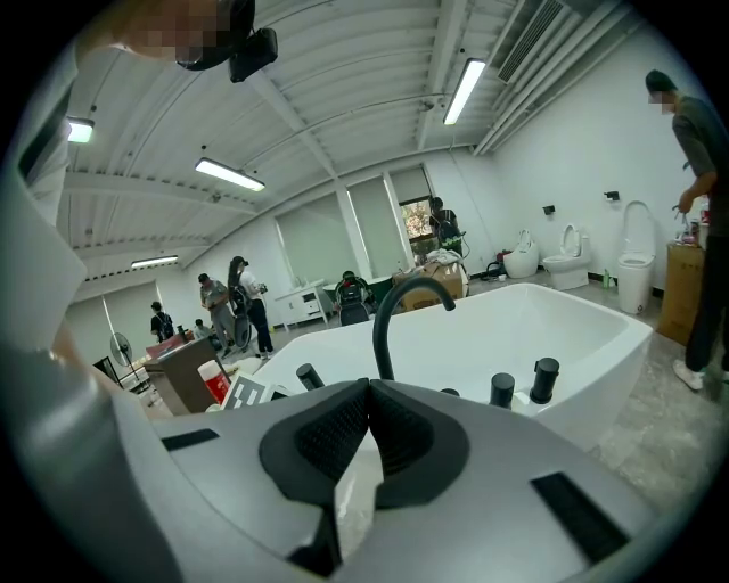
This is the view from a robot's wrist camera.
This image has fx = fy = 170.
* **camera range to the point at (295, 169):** 380.1 cm.
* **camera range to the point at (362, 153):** 405.9 cm.
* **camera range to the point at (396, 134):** 353.6 cm.
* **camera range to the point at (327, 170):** 394.4 cm.
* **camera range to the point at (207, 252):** 547.4 cm.
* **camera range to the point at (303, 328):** 477.3 cm.
